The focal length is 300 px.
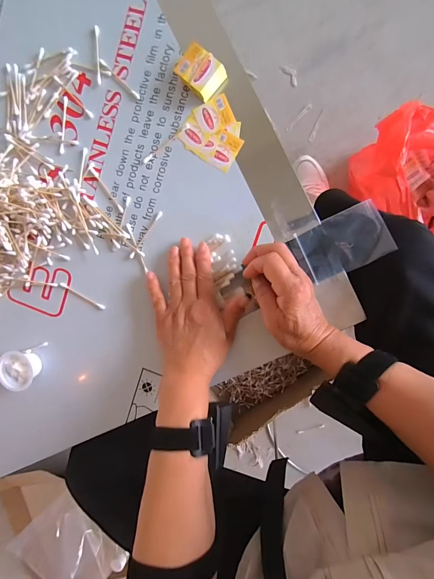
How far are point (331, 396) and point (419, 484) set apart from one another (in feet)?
0.34

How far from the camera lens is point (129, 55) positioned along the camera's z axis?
0.38 metres

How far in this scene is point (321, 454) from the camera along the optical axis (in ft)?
2.60

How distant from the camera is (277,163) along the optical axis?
14.15 inches

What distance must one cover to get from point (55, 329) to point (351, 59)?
919 mm

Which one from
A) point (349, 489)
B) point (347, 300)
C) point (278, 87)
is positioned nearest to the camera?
point (349, 489)

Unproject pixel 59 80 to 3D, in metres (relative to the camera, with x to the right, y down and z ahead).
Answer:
(-0.208, -0.276, 0.393)

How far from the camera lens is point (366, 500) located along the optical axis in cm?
27.2

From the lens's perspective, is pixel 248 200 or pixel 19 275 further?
pixel 19 275

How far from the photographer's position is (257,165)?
364mm

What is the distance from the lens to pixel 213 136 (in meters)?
0.37

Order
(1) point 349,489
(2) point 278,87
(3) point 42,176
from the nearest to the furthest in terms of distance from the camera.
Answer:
1. (1) point 349,489
2. (3) point 42,176
3. (2) point 278,87

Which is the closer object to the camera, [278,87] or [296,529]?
[296,529]

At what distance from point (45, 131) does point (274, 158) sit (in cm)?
31.0

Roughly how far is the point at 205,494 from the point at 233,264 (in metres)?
0.25

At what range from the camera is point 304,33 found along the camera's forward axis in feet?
2.51

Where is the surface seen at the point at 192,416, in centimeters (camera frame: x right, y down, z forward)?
(-2.6, 13.4, 31.4)

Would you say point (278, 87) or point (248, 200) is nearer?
point (248, 200)

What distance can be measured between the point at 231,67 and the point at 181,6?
103mm

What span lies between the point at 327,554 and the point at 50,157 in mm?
541

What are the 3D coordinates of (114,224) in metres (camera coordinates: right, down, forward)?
(-0.137, -0.087, 0.396)

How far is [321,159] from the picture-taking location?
0.79 m

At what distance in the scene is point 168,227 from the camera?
1.259 ft
